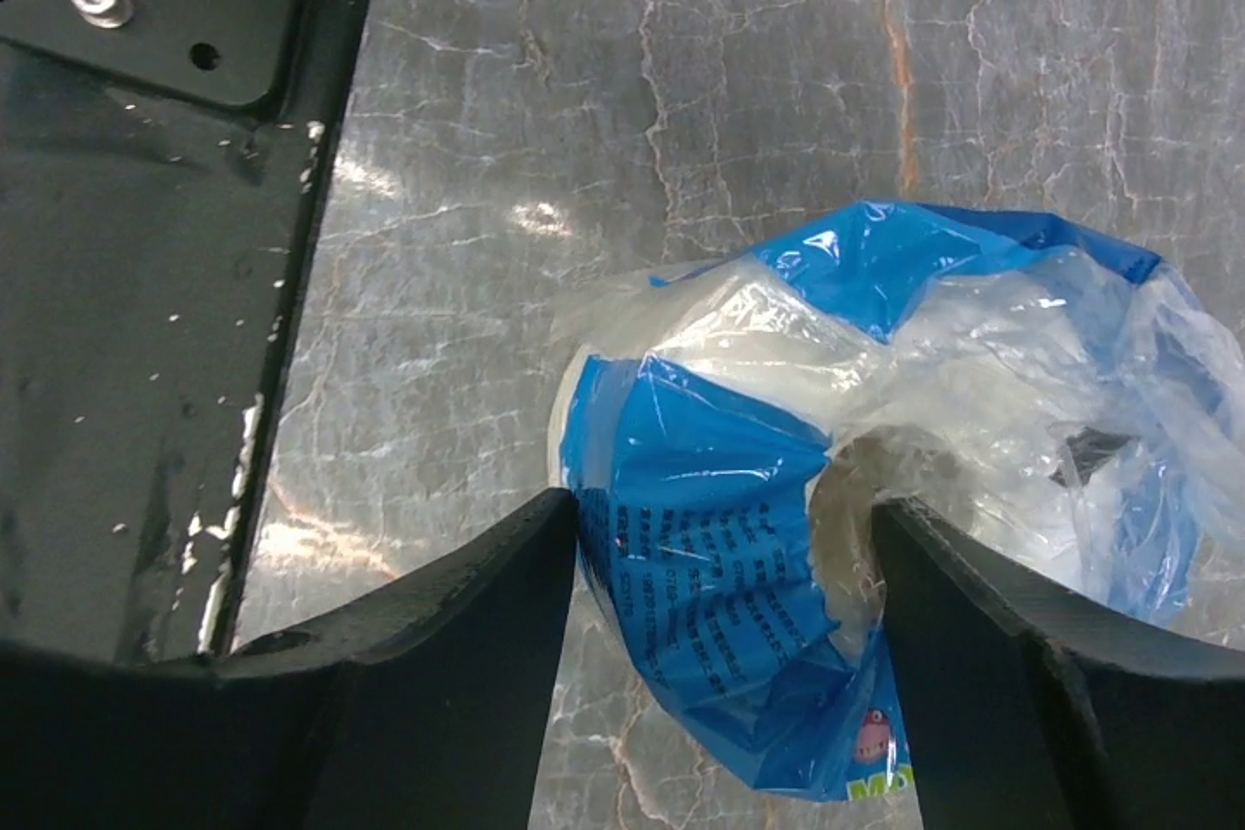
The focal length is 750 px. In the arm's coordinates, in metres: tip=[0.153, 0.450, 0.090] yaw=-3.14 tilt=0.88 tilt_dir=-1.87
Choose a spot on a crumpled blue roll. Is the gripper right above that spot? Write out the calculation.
Crumpled blue roll: at (744, 519)
Where the gripper would land: (723, 503)
Offset right in the image ≈ -0.005 m (measured in the arm's xy plane; from this camera angle, the point appears right of the landing spot)
Offset up in the image ≈ 0.002 m
Image right, in the arm's axes = (cos(yaw), sin(yaw)) = (cos(-3.14), sin(-3.14)) = (-1.000, -0.002)
Image up, in the arm's axes = (-sin(yaw), cos(yaw)) = (0.002, -1.000)
Move = offset right × image right + offset up × image up = -0.005 × (-1.000, -0.002) + 0.002 × (0.002, -1.000) = (0.005, -0.002) m
Goal = tip + move = (0.153, 0.450) + (0.005, -0.002) = (0.158, 0.448) m
Length of the move = √(0.005² + (-0.002)²) = 0.005 m
Lined up (within 0.02 m)? 0.005 < 0.02, so yes
